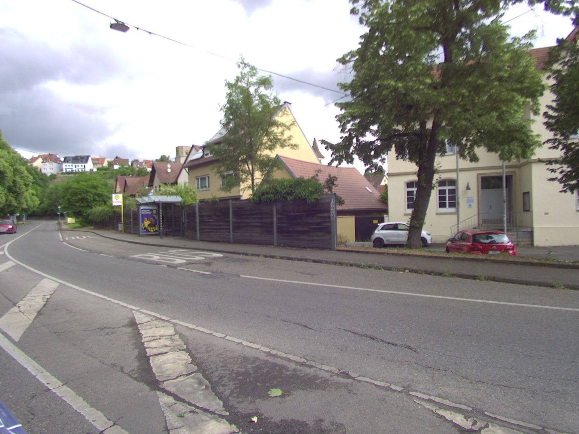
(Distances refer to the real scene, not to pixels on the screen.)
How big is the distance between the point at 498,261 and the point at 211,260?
8772mm

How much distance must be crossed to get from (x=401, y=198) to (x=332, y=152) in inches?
439

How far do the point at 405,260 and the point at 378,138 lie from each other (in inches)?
313

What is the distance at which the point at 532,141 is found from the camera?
42.0 feet

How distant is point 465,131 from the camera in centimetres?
1435

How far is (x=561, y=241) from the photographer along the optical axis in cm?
1993

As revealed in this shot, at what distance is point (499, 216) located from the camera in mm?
23862

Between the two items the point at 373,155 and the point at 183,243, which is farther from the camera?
the point at 183,243

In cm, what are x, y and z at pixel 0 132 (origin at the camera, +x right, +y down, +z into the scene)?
(-4735, -1342, 5684)

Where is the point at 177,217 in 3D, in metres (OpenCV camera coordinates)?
(-7.71, 0.01, 24.46)

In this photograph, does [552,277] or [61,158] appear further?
[61,158]

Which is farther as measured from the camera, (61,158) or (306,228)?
(61,158)

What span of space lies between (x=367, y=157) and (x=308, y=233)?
3.99 meters

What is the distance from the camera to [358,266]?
10.2 meters

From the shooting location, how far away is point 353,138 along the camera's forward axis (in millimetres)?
15190

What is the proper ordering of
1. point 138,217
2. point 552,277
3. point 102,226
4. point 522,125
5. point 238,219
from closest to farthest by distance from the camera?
point 552,277 → point 522,125 → point 238,219 → point 138,217 → point 102,226

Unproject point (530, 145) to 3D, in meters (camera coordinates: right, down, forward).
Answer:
(8.26, -2.39, 12.86)

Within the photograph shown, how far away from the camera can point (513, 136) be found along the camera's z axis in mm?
13073

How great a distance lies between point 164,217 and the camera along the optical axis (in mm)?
26250

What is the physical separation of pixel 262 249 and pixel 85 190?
40.2 metres

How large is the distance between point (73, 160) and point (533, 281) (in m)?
38.6

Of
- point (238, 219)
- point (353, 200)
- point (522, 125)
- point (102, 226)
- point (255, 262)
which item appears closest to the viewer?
point (255, 262)

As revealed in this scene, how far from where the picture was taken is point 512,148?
1398cm
